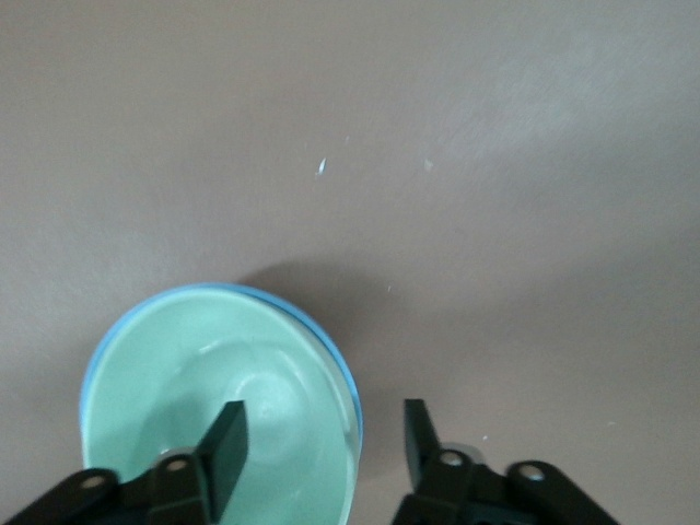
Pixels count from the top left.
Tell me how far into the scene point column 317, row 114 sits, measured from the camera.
23.2 cm
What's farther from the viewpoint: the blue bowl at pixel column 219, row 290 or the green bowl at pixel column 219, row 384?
the green bowl
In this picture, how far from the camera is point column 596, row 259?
23.0 cm
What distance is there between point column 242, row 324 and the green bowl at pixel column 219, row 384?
3.7 cm
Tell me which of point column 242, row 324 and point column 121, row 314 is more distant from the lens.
point column 121, row 314
